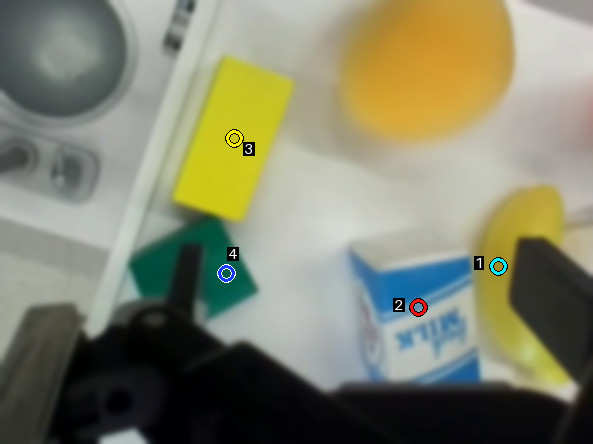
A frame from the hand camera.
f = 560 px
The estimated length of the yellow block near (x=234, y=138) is 5.7 centimeters.
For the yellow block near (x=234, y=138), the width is 2.8 centimeters.
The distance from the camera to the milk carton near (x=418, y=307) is 22.5 centimeters.
